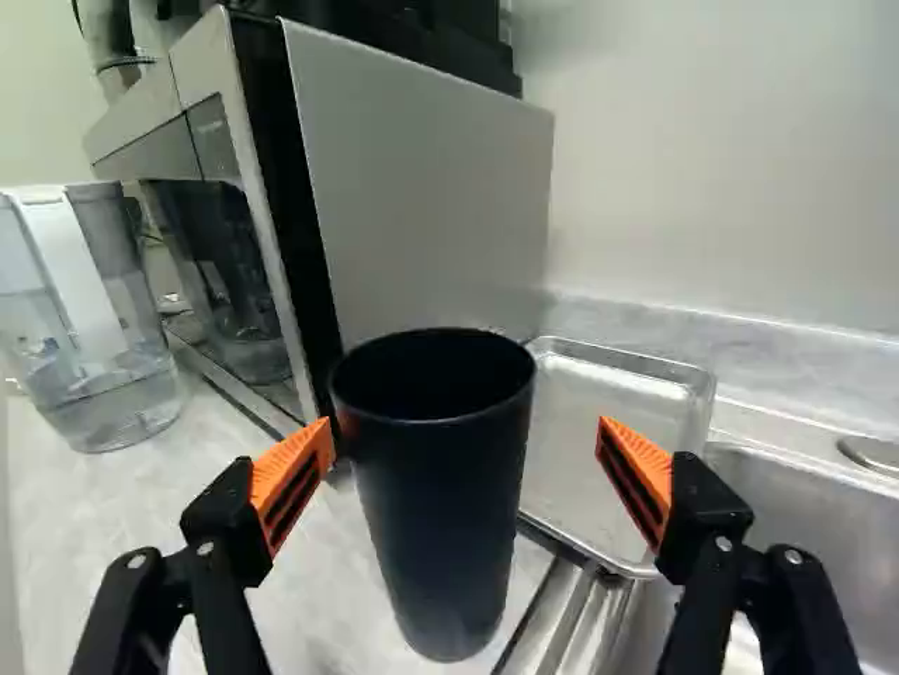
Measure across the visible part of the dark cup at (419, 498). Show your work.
Actual span ≈ 17.0 cm
Edge pixels: (404, 635), (438, 327)
Span in pixels = √((438 - 404)² + (635 - 327)²) = 310 px
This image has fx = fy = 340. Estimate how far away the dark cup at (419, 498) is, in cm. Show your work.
Distance = focal length · actual span / span in pixels = 340 · 17.0 / 310 = 18.6 cm
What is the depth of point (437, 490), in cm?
12.4
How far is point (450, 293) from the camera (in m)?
0.335
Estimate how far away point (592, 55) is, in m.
0.420
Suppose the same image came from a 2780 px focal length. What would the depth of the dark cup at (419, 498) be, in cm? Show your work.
Distance = focal length · actual span / span in pixels = 2780 · 17.0 / 310 = 152.5 cm
